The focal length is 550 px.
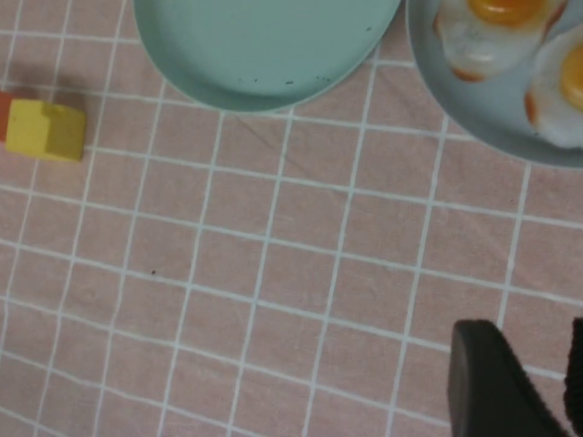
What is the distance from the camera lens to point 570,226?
0.287 metres

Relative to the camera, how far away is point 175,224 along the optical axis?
0.372 meters

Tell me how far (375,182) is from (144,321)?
0.181 metres

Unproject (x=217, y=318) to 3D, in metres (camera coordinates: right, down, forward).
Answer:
(-0.048, 0.064, 0.355)

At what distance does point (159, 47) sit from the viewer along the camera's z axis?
37.7 cm

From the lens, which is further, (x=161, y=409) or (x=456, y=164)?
(x=161, y=409)

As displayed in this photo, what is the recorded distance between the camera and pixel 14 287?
415mm

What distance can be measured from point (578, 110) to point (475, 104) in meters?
0.052

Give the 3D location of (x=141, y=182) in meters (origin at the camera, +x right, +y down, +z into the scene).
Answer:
(-0.103, -0.025, 0.384)

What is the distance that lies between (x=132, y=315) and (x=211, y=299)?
0.197 ft

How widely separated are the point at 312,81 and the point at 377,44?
0.045 metres

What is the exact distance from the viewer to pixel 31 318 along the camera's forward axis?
16.04 inches

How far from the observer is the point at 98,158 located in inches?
15.70

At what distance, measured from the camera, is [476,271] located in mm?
301

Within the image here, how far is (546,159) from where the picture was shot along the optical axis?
0.913 ft

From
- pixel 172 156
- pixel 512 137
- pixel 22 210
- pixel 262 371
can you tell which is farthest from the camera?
pixel 22 210

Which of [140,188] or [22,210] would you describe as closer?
[140,188]

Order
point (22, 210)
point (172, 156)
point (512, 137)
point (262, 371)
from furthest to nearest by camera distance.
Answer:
point (22, 210) → point (172, 156) → point (262, 371) → point (512, 137)

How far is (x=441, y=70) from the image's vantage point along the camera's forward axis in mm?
311

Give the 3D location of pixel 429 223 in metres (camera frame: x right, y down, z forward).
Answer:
(0.079, 0.003, 0.313)

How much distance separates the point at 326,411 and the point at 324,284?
75 mm

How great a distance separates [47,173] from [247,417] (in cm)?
23.0

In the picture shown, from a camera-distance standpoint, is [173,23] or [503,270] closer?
[503,270]
